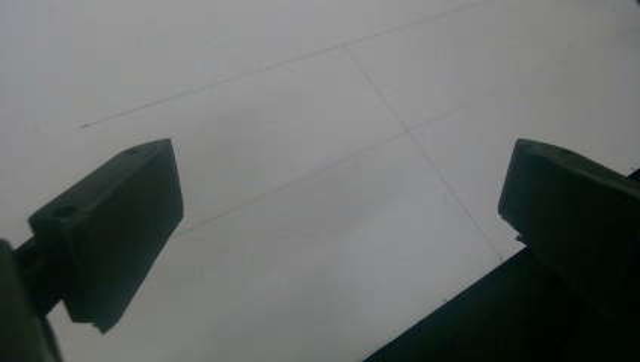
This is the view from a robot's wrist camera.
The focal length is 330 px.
Looking through the camera, the spot at pixel column 77, row 68 is about 22.1 centimetres away.
Measured from the camera, the farther of the spot at pixel column 275, row 347 and the spot at pixel column 15, row 76 is the spot at pixel column 15, row 76.
The spot at pixel column 283, row 136 lies at roughly 22.3 centimetres from the camera.
From the lens, the spot at pixel column 141, row 216 is about 7.1 centimetres away.
Of the spot at pixel column 429, row 323 and the spot at pixel column 136, row 107, the one nearer the lens is the spot at pixel column 429, row 323.
The spot at pixel column 77, row 68 lies at a distance from the spot at pixel column 283, row 136 of about 14.7 centimetres.
